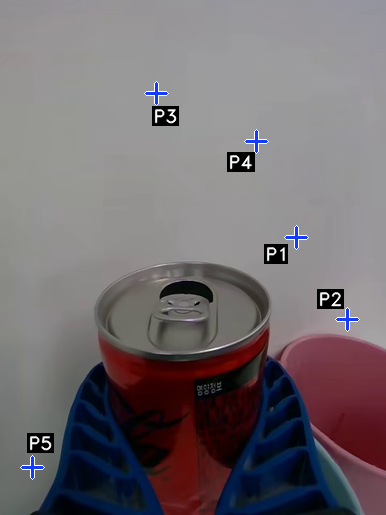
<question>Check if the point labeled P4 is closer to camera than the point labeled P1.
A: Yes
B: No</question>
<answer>A</answer>
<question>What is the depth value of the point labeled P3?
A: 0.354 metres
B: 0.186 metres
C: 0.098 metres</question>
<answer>B</answer>
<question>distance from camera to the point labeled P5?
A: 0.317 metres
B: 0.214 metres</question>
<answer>B</answer>
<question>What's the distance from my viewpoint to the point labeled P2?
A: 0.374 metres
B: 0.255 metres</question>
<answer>A</answer>
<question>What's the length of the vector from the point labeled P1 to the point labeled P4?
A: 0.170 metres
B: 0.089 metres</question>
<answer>B</answer>
